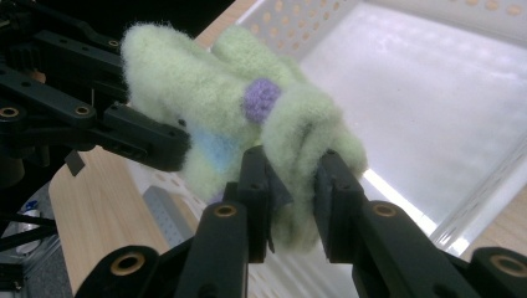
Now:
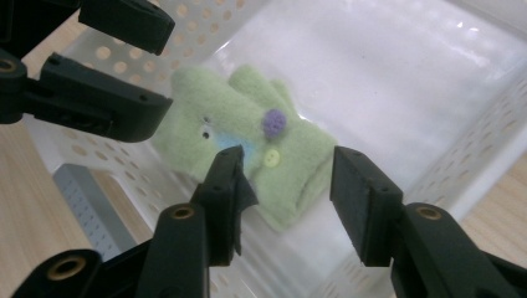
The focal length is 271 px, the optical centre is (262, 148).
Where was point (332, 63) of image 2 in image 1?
[369, 98]
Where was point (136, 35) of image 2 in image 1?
moved
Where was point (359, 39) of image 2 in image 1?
[394, 74]
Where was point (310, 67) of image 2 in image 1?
[349, 102]
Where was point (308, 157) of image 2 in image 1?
hidden
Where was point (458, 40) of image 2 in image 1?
[493, 66]
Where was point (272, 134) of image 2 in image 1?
moved
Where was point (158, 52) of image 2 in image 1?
moved
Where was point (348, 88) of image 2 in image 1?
[386, 118]
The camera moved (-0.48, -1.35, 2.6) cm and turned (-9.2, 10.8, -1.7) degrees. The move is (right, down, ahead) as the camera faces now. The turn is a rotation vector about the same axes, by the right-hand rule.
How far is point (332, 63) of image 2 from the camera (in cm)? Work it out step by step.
Same point in image 1: (369, 98)
Lens distortion: small
Without the rotation = (369, 98) rotated by (9.2, -10.8, 1.7) degrees = (319, 58)
Disparity in x = 319 − 332 = -13 px
Pixels from centre = 319 − 262 = 57 px
Depth = (focal length × move right − pixels from centre × move ahead) ÷ disparity = (271 × (-0.48) − 57 × 2.6) ÷ (-13) = (-130.08 − 148.2) ÷ (-13) = -278.28 ÷ (-13) = 21.4 cm
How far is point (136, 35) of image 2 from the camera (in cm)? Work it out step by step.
Same point in image 1: it moved, so can't triangulate
Depth ≈ 14.4 cm
